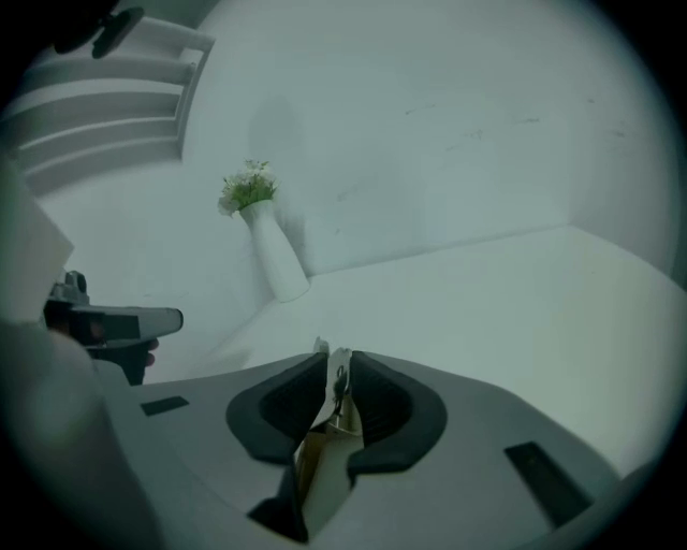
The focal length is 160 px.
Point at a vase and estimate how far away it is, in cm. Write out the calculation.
Position in the image: (280, 262)
Opposite edges: (259, 257), (289, 244)
Apparent span = √((289 - 259)² + (257 - 244)²) = 33 px
Real span ≈ 7.6 cm
Distance = focal length × real span / apparent span = 160 × 7.6 / 33 = 36.8 cm
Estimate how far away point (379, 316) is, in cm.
22.9
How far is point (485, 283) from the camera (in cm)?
19.6
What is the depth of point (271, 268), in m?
0.36
